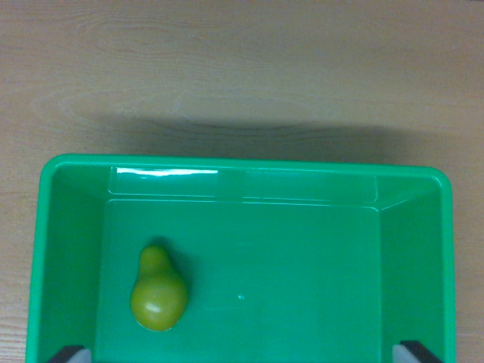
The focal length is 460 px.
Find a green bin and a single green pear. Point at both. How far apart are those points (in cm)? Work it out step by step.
Green bin: pixel (242, 162), depth ≈ 45.0 cm
Single green pear: pixel (159, 291), depth ≈ 50.0 cm
Offset across the image ≈ 16.4 cm
Depth offset = 50.0 − 45.0 = 5.0 cm
Distance = √(offset across the image² + depth offset²) = √(16.4² + 5.0²) = 17.1 cm
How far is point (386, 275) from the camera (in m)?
0.56
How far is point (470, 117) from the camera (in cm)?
60.4
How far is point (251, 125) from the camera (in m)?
0.59
